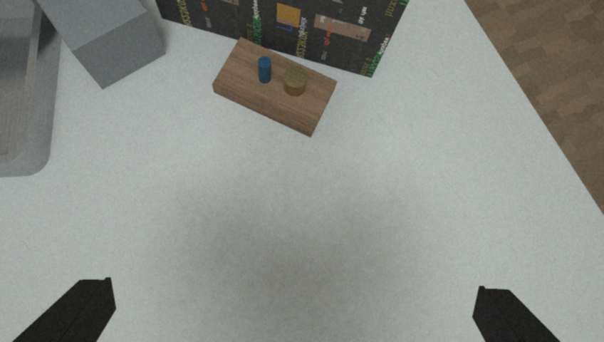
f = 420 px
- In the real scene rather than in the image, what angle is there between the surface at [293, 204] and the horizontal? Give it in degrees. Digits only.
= 0
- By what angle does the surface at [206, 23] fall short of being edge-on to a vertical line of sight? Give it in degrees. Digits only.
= 0
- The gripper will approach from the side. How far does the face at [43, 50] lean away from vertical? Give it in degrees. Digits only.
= 0
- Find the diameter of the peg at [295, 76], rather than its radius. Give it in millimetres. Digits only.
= 19
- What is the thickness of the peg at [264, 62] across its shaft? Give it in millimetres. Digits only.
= 11
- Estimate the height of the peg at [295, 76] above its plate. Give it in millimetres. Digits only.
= 16
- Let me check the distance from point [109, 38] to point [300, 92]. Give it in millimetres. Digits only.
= 149
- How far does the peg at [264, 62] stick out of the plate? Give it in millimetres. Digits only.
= 26
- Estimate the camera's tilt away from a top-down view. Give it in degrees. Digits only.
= 16
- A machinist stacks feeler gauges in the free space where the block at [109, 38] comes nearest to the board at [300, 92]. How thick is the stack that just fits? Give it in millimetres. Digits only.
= 54
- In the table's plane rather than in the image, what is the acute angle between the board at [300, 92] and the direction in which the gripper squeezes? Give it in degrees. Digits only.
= 24
